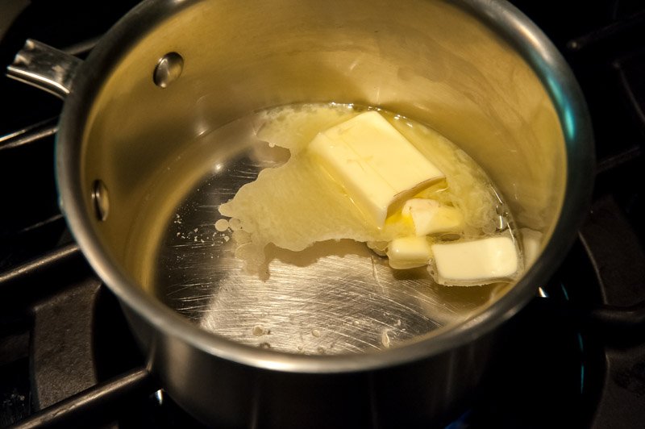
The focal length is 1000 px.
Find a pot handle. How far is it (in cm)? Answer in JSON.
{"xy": [44, 68], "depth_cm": 33.1}
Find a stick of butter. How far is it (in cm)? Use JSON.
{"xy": [373, 164], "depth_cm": 39.8}
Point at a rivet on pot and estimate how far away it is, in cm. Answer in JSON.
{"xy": [100, 200], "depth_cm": 35.6}
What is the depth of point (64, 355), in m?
0.34
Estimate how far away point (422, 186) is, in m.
0.40
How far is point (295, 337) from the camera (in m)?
0.37
